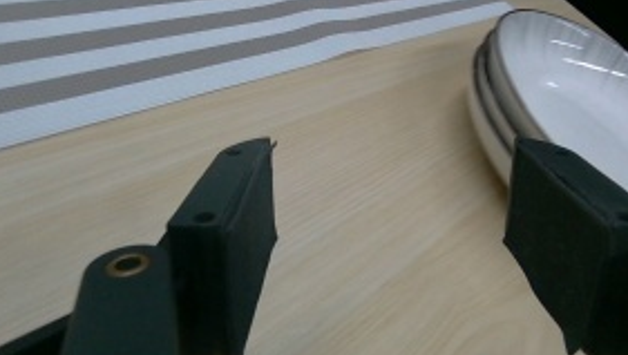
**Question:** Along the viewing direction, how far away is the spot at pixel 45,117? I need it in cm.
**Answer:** 18.0 cm.

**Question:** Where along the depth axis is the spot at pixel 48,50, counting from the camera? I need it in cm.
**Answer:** 19.8 cm.

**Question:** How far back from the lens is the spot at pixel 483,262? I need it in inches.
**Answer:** 8.4 in.

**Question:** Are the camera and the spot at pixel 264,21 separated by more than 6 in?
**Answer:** Yes.

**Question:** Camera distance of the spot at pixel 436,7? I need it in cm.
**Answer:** 34.8 cm.

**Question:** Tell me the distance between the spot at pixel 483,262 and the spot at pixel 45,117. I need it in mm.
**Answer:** 183 mm.

